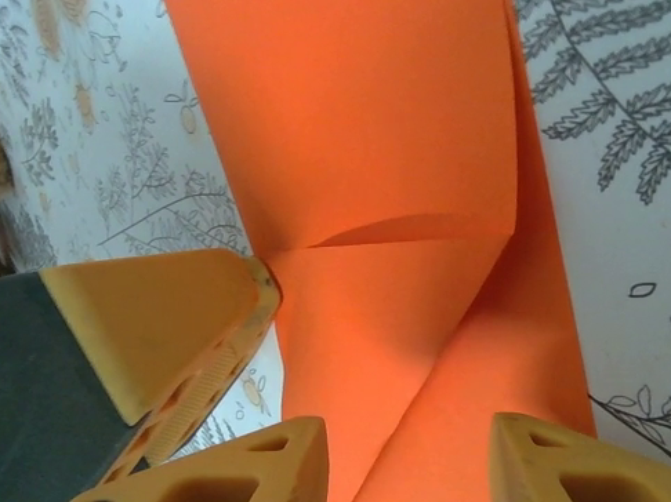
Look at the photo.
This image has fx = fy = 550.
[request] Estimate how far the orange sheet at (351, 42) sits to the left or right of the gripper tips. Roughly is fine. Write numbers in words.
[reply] left by one centimetre
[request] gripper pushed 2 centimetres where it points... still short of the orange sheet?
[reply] yes
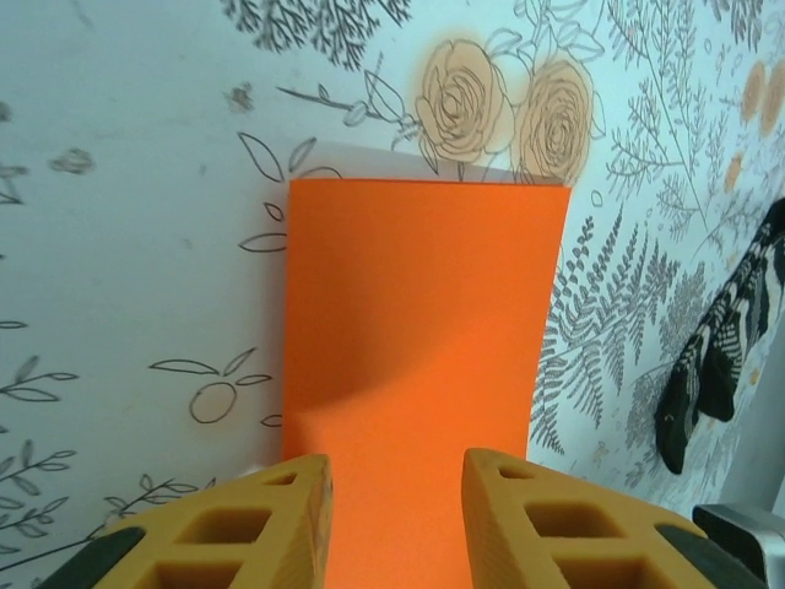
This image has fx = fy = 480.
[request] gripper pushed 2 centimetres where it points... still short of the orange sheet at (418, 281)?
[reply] yes
